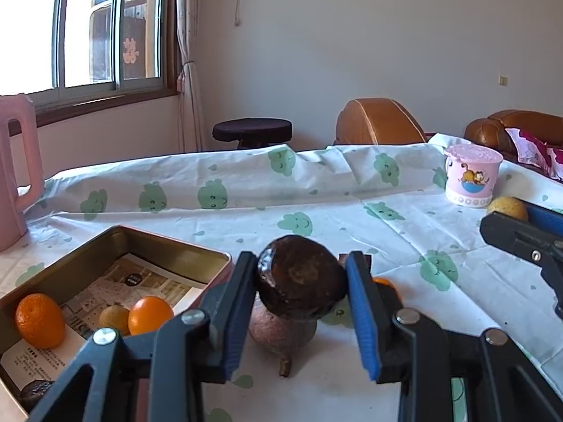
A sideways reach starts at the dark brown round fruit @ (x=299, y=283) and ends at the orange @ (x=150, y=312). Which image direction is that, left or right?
Left
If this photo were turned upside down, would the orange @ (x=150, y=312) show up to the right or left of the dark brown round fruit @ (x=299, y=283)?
Right
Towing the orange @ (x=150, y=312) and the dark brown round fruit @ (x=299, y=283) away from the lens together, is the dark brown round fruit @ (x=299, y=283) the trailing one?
Yes
